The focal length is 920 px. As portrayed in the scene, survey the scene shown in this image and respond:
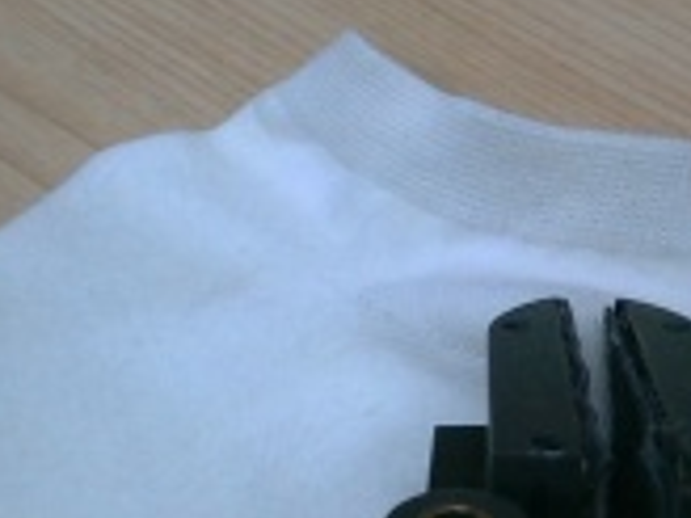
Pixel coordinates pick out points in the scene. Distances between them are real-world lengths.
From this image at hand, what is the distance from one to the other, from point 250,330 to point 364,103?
0.045 metres

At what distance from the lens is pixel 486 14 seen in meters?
0.158

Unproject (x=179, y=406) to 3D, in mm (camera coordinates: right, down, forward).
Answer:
(-18, 17, 106)

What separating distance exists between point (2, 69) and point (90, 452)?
0.324 feet

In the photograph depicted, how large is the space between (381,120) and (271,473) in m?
0.058

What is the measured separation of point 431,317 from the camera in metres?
0.106

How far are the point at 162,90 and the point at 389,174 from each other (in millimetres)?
56

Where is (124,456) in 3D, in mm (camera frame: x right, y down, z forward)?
(-23, 22, 103)

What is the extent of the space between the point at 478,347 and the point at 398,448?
1.5cm

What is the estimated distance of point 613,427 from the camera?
0.088m

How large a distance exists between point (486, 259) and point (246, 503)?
41 millimetres

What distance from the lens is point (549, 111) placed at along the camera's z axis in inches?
5.60

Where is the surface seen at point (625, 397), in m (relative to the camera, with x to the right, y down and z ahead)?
(0.026, 0.013, 0.083)

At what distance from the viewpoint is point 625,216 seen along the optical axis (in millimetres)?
109

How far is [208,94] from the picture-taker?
163 millimetres

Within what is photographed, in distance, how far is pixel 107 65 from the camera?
174mm

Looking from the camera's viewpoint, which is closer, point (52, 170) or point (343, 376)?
point (343, 376)

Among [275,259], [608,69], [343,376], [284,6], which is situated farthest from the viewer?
[284,6]

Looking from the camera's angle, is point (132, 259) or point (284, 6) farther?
point (284, 6)

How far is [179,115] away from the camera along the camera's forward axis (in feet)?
0.531

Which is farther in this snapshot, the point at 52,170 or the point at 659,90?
the point at 52,170

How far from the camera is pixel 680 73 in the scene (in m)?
0.140

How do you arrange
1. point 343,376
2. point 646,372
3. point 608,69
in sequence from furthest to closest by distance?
point 608,69 → point 343,376 → point 646,372
